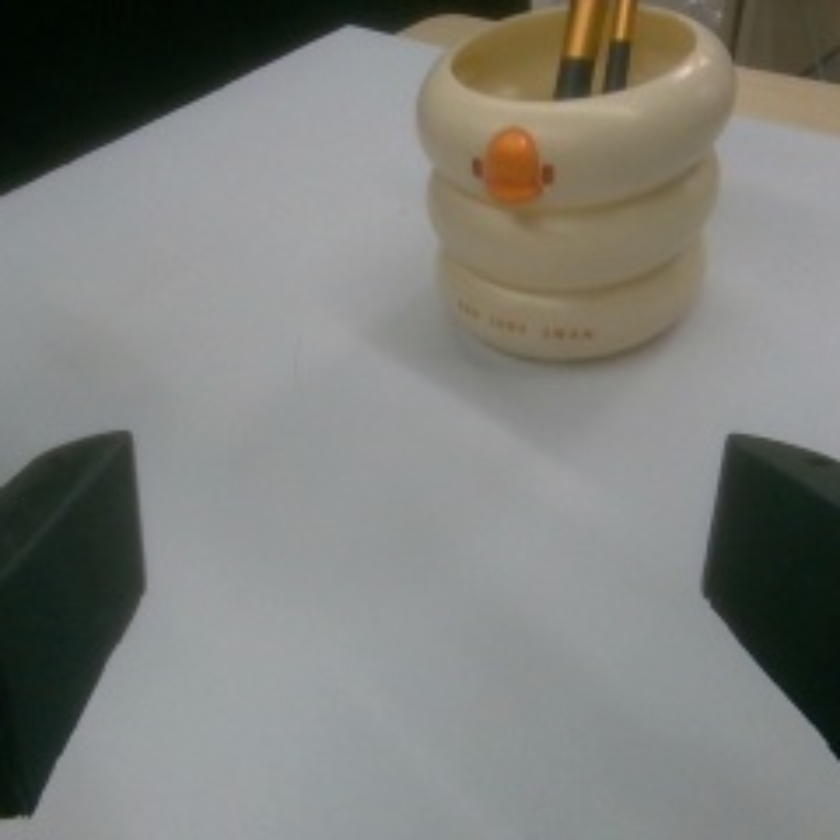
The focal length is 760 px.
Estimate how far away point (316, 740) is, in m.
0.203
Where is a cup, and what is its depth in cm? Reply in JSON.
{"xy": [572, 190], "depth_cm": 23.0}
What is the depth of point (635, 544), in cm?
22.8
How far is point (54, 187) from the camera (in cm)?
47.8
